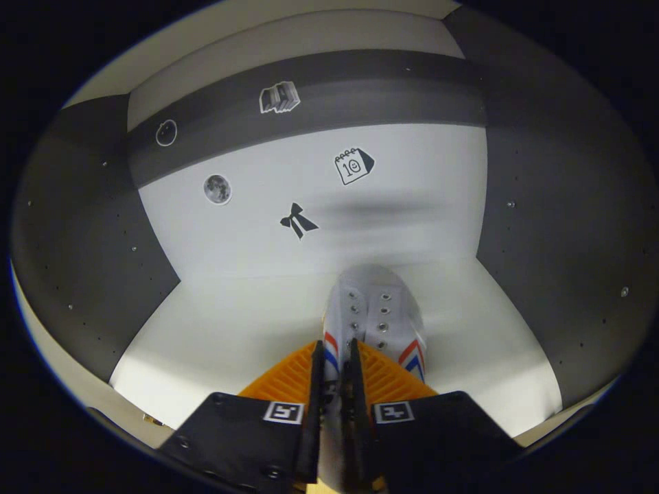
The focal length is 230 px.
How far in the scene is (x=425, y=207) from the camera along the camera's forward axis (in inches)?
9.22

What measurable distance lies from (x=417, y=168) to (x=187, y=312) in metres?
0.36

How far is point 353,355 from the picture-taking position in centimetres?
11.8

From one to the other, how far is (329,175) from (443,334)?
0.711 feet

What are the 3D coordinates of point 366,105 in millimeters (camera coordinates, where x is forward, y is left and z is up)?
(177, -36, 164)

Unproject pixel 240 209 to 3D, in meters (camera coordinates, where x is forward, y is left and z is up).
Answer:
(0.250, 0.109, 0.052)

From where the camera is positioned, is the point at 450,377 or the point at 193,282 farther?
the point at 193,282

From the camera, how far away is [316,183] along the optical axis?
0.23 m

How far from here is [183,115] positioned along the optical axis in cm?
17.9

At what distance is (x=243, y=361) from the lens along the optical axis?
0.585 ft

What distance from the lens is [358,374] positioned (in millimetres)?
95

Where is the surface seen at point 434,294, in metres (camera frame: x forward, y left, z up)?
(0.226, -0.119, -0.062)

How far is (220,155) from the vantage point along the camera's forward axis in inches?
8.37

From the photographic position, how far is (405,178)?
0.22m

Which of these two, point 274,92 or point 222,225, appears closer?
point 274,92

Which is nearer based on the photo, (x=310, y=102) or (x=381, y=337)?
(x=381, y=337)

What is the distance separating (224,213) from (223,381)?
21.9 centimetres

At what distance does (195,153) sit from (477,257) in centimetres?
40.5

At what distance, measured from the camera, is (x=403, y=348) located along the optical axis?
12.8cm

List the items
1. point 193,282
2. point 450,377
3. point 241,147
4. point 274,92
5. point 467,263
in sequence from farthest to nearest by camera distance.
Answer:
point 193,282, point 467,263, point 241,147, point 274,92, point 450,377

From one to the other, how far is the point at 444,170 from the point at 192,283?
1.372ft

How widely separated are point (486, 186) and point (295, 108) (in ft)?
0.79

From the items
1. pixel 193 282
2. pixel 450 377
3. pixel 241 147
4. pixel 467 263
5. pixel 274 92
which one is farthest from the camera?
pixel 193 282
